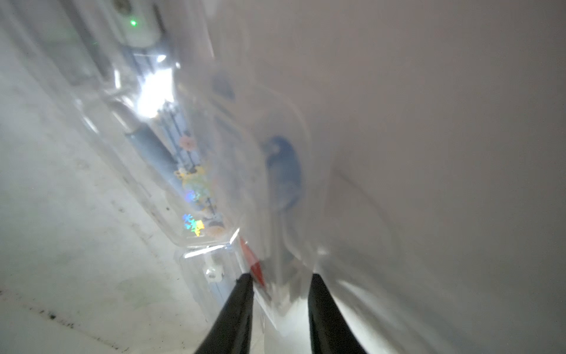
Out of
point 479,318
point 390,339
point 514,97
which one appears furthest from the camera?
point 390,339

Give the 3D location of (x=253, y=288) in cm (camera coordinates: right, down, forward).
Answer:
(-1.3, 5.2, 9.6)

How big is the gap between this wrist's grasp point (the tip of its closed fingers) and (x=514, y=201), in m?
0.09

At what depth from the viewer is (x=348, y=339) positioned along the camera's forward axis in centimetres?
6.0

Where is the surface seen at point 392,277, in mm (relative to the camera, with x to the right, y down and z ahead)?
(44, 38, 78)

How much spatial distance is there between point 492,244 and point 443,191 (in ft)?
0.05

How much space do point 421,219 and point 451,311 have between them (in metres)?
0.03

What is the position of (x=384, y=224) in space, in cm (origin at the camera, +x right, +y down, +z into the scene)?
(3.8, 1.7, 7.2)

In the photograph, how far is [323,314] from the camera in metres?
0.07

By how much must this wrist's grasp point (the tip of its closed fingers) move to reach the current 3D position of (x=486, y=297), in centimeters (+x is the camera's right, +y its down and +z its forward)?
(5.7, -1.9, -4.0)

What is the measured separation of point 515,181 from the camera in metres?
0.04

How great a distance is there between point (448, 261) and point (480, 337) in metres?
0.02

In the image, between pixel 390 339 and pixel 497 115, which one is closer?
pixel 497 115

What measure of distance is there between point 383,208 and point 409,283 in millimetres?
29

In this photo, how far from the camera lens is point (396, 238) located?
0.07 meters

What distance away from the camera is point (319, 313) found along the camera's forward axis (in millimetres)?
71

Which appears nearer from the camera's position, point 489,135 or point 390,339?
point 489,135

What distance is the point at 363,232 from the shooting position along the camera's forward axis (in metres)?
0.08

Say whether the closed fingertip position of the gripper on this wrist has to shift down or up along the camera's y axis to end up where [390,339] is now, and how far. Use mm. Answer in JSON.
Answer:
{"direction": "down", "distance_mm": 22}

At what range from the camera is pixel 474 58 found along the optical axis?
0.04 m

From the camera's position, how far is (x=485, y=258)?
5.2 cm

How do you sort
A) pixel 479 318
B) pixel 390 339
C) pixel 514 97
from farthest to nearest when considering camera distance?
1. pixel 390 339
2. pixel 479 318
3. pixel 514 97

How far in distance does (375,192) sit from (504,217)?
3.1cm

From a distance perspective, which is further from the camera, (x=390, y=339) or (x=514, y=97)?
(x=390, y=339)

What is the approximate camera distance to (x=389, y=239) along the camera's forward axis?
0.07 m
